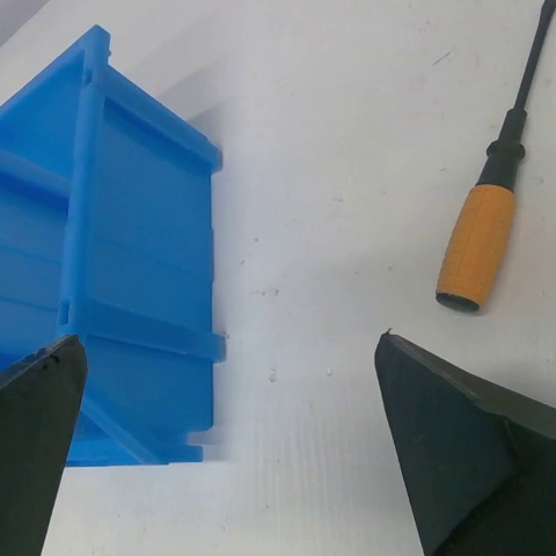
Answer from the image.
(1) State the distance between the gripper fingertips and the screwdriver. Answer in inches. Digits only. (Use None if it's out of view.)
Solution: 4.7
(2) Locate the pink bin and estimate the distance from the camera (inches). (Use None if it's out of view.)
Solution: None
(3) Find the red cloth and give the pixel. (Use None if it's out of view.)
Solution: None
